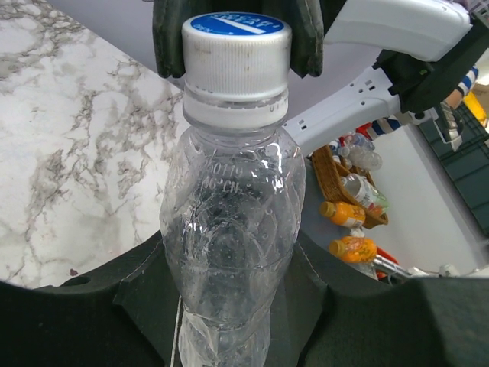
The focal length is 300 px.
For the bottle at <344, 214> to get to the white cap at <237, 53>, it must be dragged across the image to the left.
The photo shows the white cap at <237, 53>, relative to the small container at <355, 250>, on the left.
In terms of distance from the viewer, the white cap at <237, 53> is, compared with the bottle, closer.
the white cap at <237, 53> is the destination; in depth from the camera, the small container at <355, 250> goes closer
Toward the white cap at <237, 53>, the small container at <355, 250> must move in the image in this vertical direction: up.
